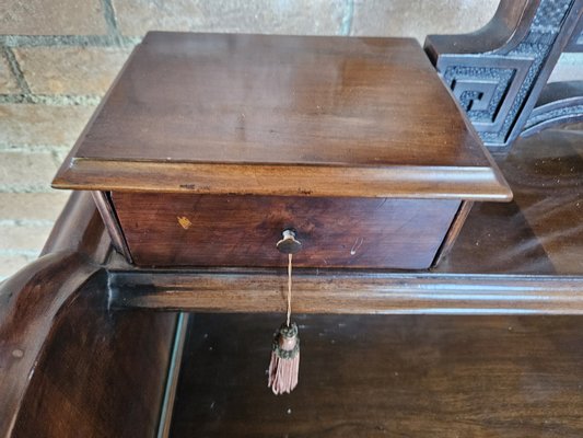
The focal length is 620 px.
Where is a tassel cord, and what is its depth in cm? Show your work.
Position in the image: (289, 287)
Edges: (288, 326), (290, 254)
Span in pixels = √((290 − 288)² + (326 − 254)²) = 72 px
True span ≈ 5.2 cm
Depth = focal length × true span / span in pixels = 620 × 5.2 / 72 = 44.8 cm
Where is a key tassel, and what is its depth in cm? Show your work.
Position in the image: (284, 350)
Edges: (281, 393), (291, 254)
Span in pixels = √((291 − 281)² + (393 − 254)²) = 139 px
True span ≈ 10.4 cm
Depth = focal length × true span / span in pixels = 620 × 10.4 / 139 = 46.4 cm
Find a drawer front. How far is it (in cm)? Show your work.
Position in the image: (276, 215)
Edges: (121, 225), (446, 231)
Span in pixels = √((446 − 121)² + (231 − 225)²) = 325 px
True span ≈ 22.1 cm
Depth = focal length × true span / span in pixels = 620 × 22.1 / 325 = 42.2 cm
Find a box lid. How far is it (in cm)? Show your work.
Position in the image: (282, 120)
Edges: (95, 117), (473, 130)
Span in pixels = √((473 − 95)² + (130 − 117)²) = 378 px
True span ≈ 25.3 cm
Depth = focal length × true span / span in pixels = 620 × 25.3 / 378 = 41.5 cm
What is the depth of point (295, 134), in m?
0.41
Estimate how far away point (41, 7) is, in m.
0.58
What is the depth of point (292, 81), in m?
0.47
